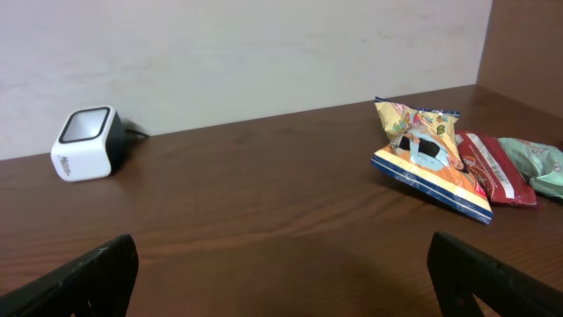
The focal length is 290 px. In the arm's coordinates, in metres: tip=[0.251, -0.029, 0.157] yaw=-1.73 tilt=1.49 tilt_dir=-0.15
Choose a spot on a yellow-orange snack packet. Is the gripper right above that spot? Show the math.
Yellow-orange snack packet: pixel (426, 154)
Where the gripper would land: below the picture
Offset right in the picture ~ 0.158 m
Offset up in the picture ~ 0.230 m
Picture right, in the arm's axes = (cos(yaw), sin(yaw)) = (cos(-1.73), sin(-1.73)) = (-0.159, -0.987)
Picture up, in the arm's axes = (-sin(yaw), cos(yaw)) = (0.987, -0.159)
Move = offset right * picture right + offset up * picture up = 0.158 * (-0.159, -0.987) + 0.230 * (0.987, -0.159) = (0.202, -0.193) m
New position = tip + move = (0.251, -0.029) + (0.202, -0.193) = (0.453, -0.222) m
Length of the move = sqrt(0.202**2 + (-0.193)**2) = 0.279 m
Lined up (within 0.02 m)? 0.279 >= 0.02, so no
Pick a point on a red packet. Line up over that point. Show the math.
Red packet: pixel (490, 167)
Where the gripper would land: below the picture
Offset right in the picture ~ 0.242 m
Offset up in the picture ~ 0.236 m
Picture right, in the arm's axes = (cos(yaw), sin(yaw)) = (cos(-1.73), sin(-1.73)) = (-0.159, -0.987)
Picture up, in the arm's axes = (-sin(yaw), cos(yaw)) = (0.987, -0.159)
Move = offset right * picture right + offset up * picture up = 0.242 * (-0.159, -0.987) + 0.236 * (0.987, -0.159) = (0.194, -0.276) m
New position = tip + move = (0.251, -0.029) + (0.194, -0.276) = (0.445, -0.305) m
Length of the move = sqrt(0.194**2 + (-0.276)**2) = 0.337 m
Lined up before the move (within 0.02 m)? 0.337 >= 0.02, so no
